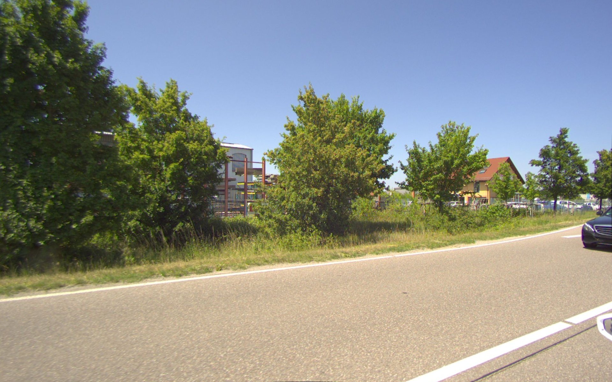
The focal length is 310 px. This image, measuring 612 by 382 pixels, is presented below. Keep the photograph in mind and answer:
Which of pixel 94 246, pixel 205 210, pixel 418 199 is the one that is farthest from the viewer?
pixel 418 199

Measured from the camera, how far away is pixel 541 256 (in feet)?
25.2

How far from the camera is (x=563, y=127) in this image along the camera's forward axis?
30135mm

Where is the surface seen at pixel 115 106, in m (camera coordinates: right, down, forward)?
(-4.41, -1.91, 7.18)

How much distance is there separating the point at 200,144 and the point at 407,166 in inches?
524

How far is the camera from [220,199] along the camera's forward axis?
892 inches

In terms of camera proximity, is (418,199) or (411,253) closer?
(411,253)

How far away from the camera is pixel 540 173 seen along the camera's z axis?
30662 mm

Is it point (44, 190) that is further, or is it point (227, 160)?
point (227, 160)

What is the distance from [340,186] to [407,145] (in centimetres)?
908

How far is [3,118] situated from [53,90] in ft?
3.50

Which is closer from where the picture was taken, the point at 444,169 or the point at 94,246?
the point at 94,246

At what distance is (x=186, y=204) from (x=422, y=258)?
11.0 metres

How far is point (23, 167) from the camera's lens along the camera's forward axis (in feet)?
20.8

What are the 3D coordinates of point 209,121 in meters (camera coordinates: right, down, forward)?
(-4.70, -3.30, 14.98)

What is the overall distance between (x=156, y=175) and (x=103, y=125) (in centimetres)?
668

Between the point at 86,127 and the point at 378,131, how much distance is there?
14491mm

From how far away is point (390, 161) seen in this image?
1814 cm

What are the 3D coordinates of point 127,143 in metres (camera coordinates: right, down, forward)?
(-7.52, -2.02, 13.06)

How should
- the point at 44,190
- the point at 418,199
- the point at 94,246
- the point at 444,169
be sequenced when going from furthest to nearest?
the point at 418,199 → the point at 444,169 → the point at 94,246 → the point at 44,190

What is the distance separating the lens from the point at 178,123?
46.1 feet

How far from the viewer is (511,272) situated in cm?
602

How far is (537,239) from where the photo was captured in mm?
10464
